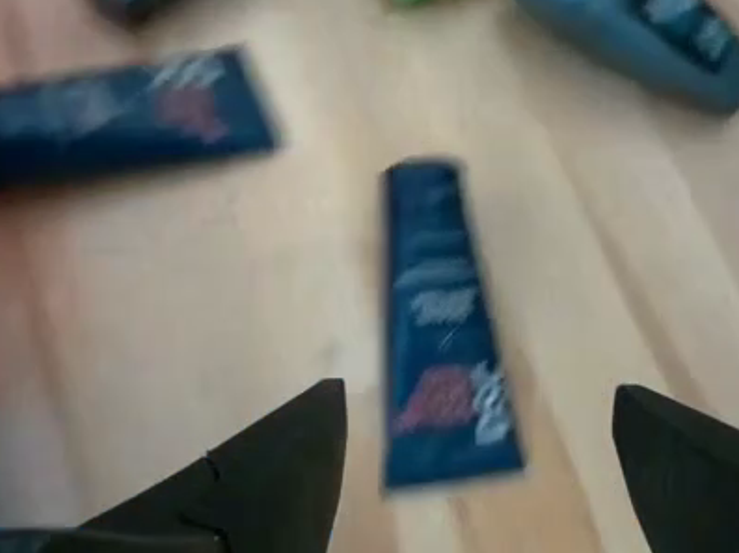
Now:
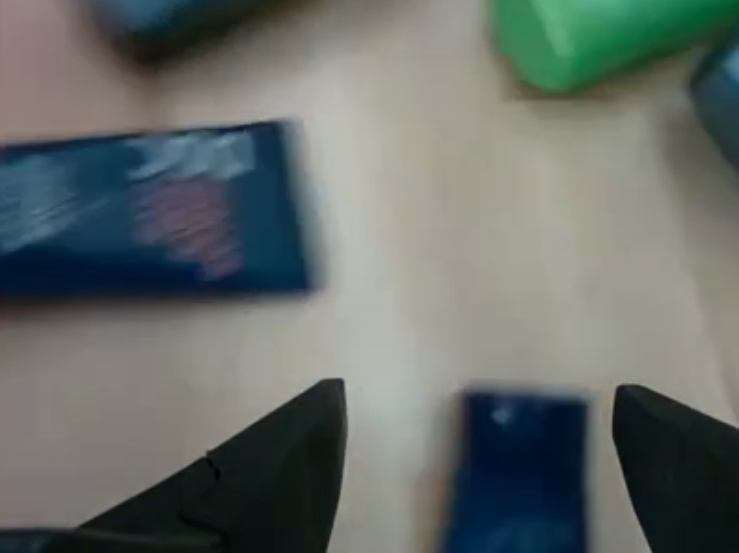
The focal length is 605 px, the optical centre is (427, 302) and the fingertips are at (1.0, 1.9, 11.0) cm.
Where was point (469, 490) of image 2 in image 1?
[396, 238]
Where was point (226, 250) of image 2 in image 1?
[216, 125]
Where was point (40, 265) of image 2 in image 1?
[102, 143]
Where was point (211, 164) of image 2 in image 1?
[194, 77]
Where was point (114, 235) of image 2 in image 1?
[143, 122]
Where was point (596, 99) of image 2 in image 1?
[448, 5]
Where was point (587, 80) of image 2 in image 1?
out of view
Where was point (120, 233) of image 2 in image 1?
[147, 121]
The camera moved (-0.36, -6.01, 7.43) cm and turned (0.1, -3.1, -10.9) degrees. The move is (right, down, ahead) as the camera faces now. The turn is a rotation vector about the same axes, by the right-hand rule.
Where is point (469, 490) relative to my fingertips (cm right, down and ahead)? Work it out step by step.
Match in image 1: (396, 238)
Lens distortion: small
Without the rotation = (396, 238) rotated by (-0.1, 3.1, 10.9) degrees = (441, 238)
Disparity in y = 238 - 490 = -252 px
Pixels from centre = 238 - 302 = -64 px
Depth = (focal length · move down - pixels from centre · move ahead) / disparity = (605 · (-6.01) - (-64) · 7.43) / (-252) = (-3636.05 - (-475.52)) / (-252) = -3160.53 / (-252) = 12.5 cm
Right of the camera = (x - centre x) · depth / focal length = (469 - 427) · 12.5 / 605 = 0.9 cm
Down from the camera = (y - centre y) · depth / focal length = (490 - 302) · 12.5 / 605 = 3.9 cm
From the fingertips = (right, down, depth) - fingertips = (0.9, 3.9, 12.5) - (1.0, 1.9, 11.0) = (-0.1, 2.0, 1.5) cm
Is that point where the fingertips would close? no
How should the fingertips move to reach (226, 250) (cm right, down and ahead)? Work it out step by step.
Match in image 1: (216, 125)
Lens distortion: small
Without the rotation = (216, 125) rotated by (-0.1, 3.1, 10.9) degrees = (288, 96)
Disparity in y = 96 - 250 = -154 px
Pixels from centre = 96 - 302 = -206 px
Depth = (focal length · move down - pixels from centre · move ahead) / disparity = (605 · (-6.01) - (-206) · 7.43) / (-154) = (-3636.05 - (-1530.58)) / (-154) = -2105.47 / (-154) = 13.7 cm
Right of the camera = (x - centre x) · depth / focal length = (226 - 427) · 13.7 / 605 = -4.6 cm
Down from the camera = (y - centre y) · depth / focal length = (250 - 302) · 13.7 / 605 = -1.2 cm
From the fingertips = (right, down, depth) - fingertips = (-4.6, -1.2, 13.7) - (1.0, 1.9, 11.0) = (-5.6, -3.1, 2.7) cm
Is that point where the fingertips would close? no
